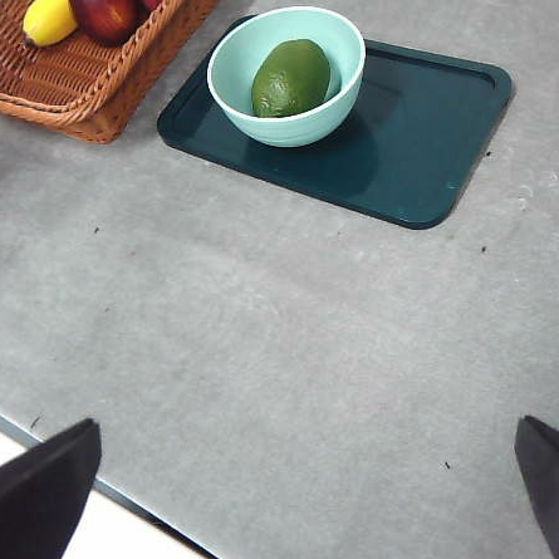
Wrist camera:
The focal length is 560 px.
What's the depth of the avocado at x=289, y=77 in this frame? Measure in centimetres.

I'd say 42 centimetres.

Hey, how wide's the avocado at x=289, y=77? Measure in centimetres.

About 6 centimetres, judging by the image.

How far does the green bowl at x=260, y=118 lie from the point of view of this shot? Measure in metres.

Roughly 0.40 metres from the viewpoint.

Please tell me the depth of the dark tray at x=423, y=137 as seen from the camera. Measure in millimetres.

Roughly 447 millimetres.

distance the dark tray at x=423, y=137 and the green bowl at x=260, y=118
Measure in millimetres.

About 132 millimetres apart.

